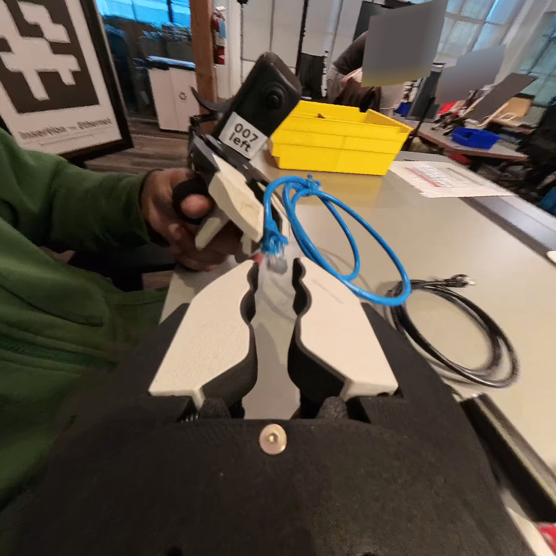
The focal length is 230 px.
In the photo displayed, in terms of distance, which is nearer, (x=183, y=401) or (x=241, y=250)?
(x=183, y=401)

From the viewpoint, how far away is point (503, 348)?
239mm

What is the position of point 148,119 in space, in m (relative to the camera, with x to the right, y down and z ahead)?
(-2.071, -2.533, 3.720)

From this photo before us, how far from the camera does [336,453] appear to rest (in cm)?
4.8

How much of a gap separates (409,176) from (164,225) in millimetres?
601

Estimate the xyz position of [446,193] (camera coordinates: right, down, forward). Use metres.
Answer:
(0.390, -0.196, 0.541)

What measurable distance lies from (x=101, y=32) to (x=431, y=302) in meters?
0.74

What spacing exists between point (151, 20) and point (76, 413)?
5.83 metres

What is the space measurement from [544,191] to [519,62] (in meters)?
3.92

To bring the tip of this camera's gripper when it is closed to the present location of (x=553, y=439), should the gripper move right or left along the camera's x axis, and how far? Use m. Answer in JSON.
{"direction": "right", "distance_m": 0.219}

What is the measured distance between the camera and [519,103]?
3.57 metres

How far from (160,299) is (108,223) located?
0.12m

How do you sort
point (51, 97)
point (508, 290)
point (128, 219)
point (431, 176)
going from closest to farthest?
point (128, 219), point (508, 290), point (51, 97), point (431, 176)

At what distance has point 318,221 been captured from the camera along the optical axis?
1.239 feet

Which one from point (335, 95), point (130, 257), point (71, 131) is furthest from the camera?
point (335, 95)

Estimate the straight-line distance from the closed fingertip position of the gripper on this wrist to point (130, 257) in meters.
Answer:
0.34

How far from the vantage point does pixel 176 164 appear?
2577mm

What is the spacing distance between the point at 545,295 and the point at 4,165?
69.2 cm

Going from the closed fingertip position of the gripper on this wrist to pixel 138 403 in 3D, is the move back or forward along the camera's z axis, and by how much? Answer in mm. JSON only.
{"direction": "back", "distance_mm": 84}

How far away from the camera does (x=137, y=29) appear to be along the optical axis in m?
3.54

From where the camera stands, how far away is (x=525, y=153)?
298.8 cm

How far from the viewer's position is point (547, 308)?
294 millimetres

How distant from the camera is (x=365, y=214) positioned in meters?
0.42

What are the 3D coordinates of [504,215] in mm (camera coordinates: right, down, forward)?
(480, -133, 493)

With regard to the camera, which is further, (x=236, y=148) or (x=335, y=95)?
(x=335, y=95)

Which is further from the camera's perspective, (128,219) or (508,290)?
(508,290)

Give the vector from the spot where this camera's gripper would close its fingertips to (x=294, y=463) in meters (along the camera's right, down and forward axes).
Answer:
(0.004, 0.045, -0.098)
